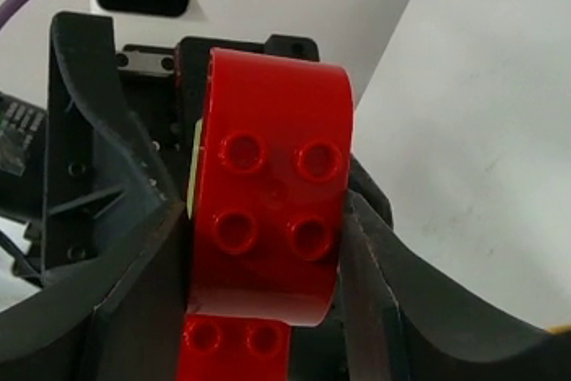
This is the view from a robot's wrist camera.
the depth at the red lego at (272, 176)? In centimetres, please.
14 centimetres.
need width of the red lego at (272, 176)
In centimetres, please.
3 centimetres.
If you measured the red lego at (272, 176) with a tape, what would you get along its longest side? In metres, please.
0.06 metres.
